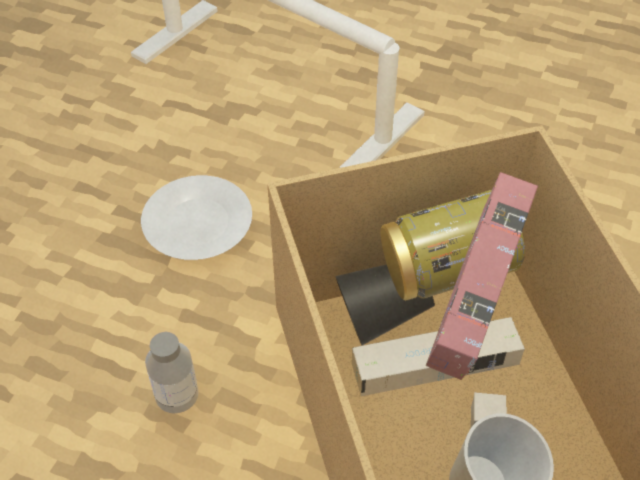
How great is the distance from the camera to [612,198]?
1199 millimetres

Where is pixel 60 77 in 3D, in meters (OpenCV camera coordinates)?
(-0.384, -0.240, 1.354)

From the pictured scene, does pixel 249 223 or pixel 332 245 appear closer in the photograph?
pixel 332 245

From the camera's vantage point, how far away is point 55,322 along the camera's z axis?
108.0 cm

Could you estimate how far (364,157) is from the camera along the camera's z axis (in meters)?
1.231

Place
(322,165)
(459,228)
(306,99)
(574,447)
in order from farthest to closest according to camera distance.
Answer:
(306,99) > (322,165) > (574,447) > (459,228)

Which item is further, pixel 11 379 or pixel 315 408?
pixel 11 379

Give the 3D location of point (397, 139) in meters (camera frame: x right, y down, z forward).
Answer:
(0.107, -0.138, 1.260)

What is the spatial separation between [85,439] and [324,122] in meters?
0.553

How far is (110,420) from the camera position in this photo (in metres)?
0.999

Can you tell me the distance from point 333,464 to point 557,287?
0.319 m

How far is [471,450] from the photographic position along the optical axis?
3.073 feet

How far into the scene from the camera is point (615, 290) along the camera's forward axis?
0.877 metres

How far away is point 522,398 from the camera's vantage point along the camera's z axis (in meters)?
1.010

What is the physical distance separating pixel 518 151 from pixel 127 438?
52.1 cm

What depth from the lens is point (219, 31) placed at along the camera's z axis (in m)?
1.420

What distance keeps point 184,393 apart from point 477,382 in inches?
12.75

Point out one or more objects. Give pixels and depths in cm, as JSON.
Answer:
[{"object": "box", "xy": [481, 277], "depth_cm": 80.5}, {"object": "bottle", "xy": [171, 373], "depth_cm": 94.7}]
